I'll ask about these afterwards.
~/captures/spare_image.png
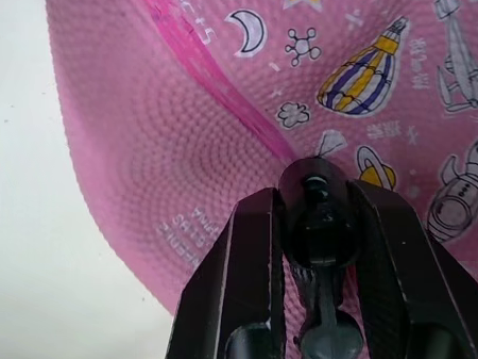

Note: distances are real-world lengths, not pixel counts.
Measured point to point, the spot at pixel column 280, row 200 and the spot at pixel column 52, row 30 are 0.06m apart.
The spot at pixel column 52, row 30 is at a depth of 0.09m.
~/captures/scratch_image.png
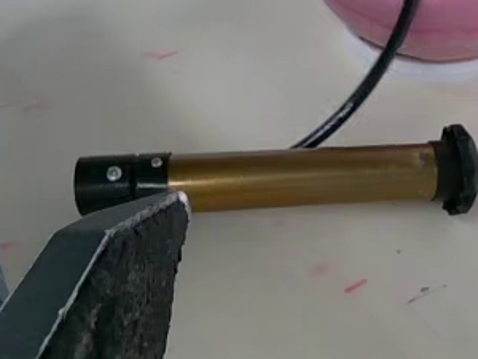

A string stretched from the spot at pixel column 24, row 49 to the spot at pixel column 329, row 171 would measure 0.26m.
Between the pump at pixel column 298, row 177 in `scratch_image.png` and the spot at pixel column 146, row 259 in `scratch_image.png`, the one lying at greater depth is the pump at pixel column 298, row 177 in `scratch_image.png`.
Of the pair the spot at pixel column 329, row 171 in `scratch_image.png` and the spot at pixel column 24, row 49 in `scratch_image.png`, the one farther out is the spot at pixel column 24, row 49 in `scratch_image.png`.
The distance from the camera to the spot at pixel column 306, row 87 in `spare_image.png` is 0.09m.
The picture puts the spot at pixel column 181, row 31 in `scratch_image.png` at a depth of 0.45m.
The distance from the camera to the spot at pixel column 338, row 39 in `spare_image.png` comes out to 0.09m.
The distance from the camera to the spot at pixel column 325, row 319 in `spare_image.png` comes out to 0.08m.
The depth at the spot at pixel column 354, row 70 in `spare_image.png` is 0.09m.
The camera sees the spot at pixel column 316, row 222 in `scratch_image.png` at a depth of 0.31m.
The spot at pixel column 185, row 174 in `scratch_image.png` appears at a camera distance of 0.30m.
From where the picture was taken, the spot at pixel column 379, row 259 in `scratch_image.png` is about 0.28m away.
